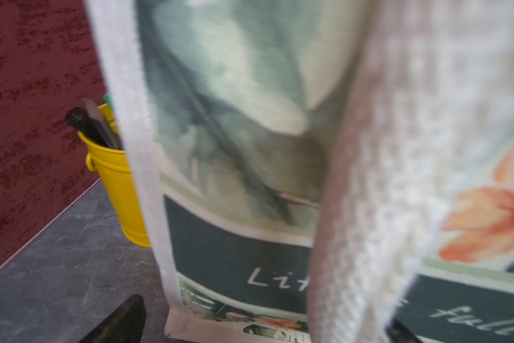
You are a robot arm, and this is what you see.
State the up/down offset of the yellow pen bucket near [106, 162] from the gripper's pointing line in the tool frame. Roughly is fine. 30 mm up.
Is the yellow pen bucket left or right of the robot hand? Left.
Along the approach vector, what's the offset from the TCP to the yellow pen bucket? Roughly is fine. 88 mm.
